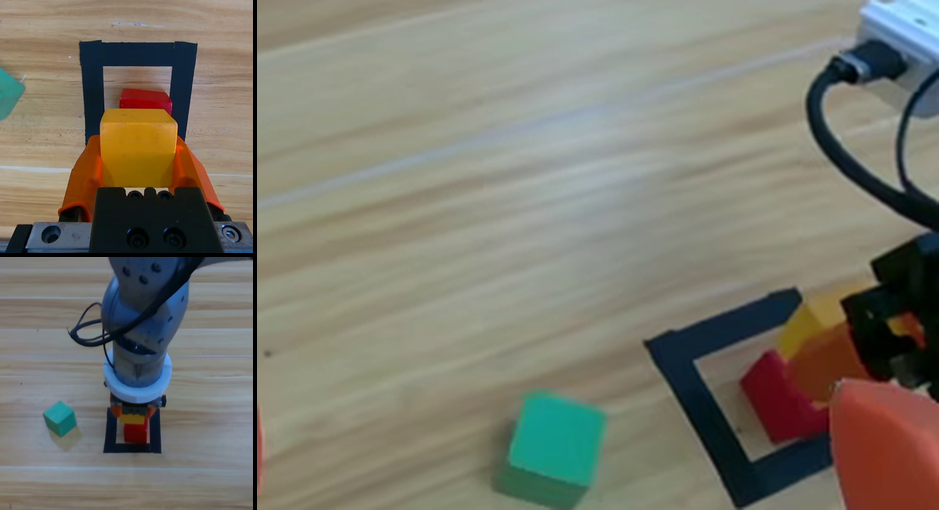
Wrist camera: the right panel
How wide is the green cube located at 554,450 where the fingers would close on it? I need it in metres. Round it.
0.04 metres
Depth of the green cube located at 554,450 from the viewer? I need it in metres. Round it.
0.45 metres
